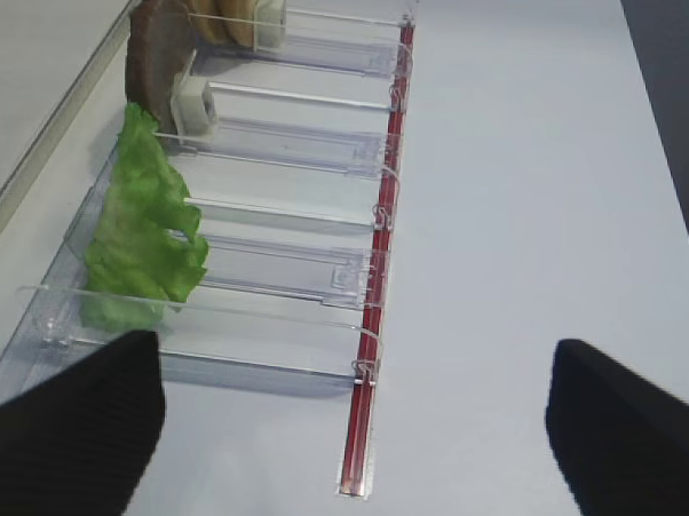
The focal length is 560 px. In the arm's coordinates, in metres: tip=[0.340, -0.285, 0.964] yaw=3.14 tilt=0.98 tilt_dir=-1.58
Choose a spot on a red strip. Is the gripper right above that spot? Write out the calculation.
Red strip: at (378, 278)
Where the gripper would land: (355, 509)
Error right in the image ≈ 0.013 m
Error up in the image ≈ 0.128 m
Image right, in the arm's axes = (cos(yaw), sin(yaw)) = (cos(3.14), sin(3.14)) = (-1.000, 0.002)
Image up, in the arm's axes = (-sin(yaw), cos(yaw)) = (-0.002, -1.000)
Move = error right × image right + error up × image up = 0.013 × (-1.000, 0.002) + 0.128 × (-0.002, -1.000) = (-0.013, -0.128) m
New position = tip + move = (0.340, -0.285) + (-0.013, -0.128) = (0.327, -0.413) m
Length of the move = √((-0.013)² + (-0.128)²) = 0.129 m
Lined up (within 0.02 m)? 0.129 ≥ 0.02, so no
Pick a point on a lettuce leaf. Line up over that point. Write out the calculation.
Lettuce leaf: at (137, 236)
Where the gripper would land: (355, 509)
Error right in the image ≈ -0.109 m
Error up in the image ≈ 0.113 m
Image right, in the arm's axes = (cos(yaw), sin(yaw)) = (cos(3.14), sin(3.14)) = (-1.000, 0.002)
Image up, in the arm's axes = (-sin(yaw), cos(yaw)) = (-0.002, -1.000)
Move = error right × image right + error up × image up = -0.109 × (-1.000, 0.002) + 0.113 × (-0.002, -1.000) = (0.109, -0.113) m
New position = tip + move = (0.340, -0.285) + (0.109, -0.113) = (0.449, -0.398) m
Length of the move = √(0.109² + (-0.113)²) = 0.157 m
Lined up to begin with (within 0.02 m)? 0.157 ≥ 0.02, so no
